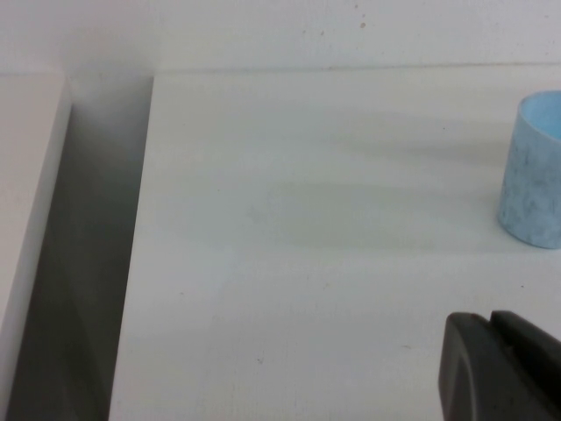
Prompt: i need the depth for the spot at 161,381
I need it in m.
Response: It's roughly 0.281 m from the lens.

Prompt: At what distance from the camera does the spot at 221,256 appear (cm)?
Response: 35.4 cm or so.

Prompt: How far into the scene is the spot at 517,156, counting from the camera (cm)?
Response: About 34.1 cm.

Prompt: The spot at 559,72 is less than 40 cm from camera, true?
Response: Nope.

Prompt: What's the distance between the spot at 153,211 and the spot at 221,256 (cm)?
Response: My estimate is 6.8 cm.

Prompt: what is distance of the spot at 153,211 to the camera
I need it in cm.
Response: Roughly 38.5 cm.

